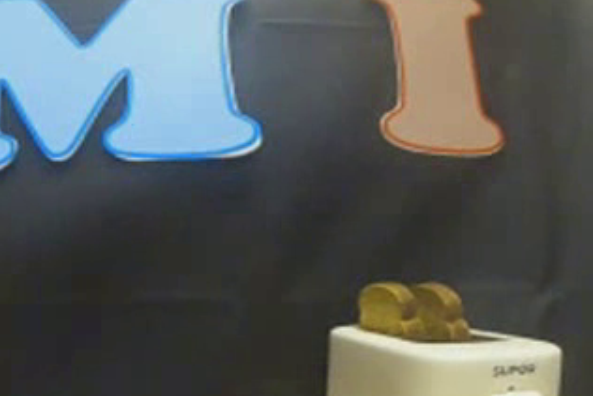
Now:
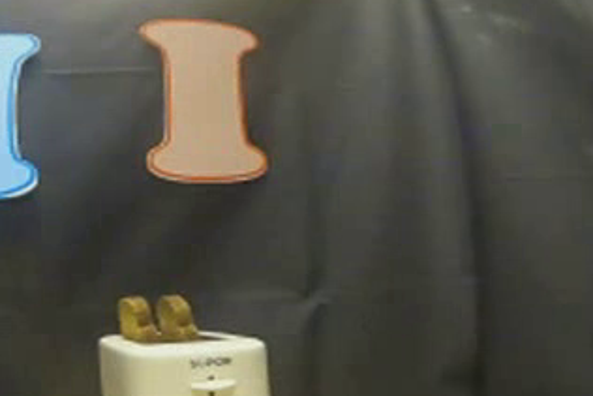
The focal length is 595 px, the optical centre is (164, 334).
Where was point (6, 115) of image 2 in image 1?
[218, 64]
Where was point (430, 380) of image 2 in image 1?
out of view
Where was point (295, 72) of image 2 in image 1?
[519, 44]
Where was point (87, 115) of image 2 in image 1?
[309, 70]
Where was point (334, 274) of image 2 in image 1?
[573, 269]
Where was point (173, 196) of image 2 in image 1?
[404, 168]
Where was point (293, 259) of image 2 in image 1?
[529, 249]
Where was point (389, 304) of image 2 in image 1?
out of view
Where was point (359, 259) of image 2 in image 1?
out of view
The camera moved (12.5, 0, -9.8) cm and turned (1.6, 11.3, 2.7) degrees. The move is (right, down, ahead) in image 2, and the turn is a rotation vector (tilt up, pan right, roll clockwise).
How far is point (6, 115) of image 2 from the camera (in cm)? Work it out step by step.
Same point in image 1: (218, 64)
Lens distortion: too large to triangulate
Depth by eye ≈ 69.8 cm
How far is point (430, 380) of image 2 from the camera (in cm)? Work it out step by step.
Same point in image 1: out of view, so can't triangulate
Depth by eye ≈ 65.1 cm
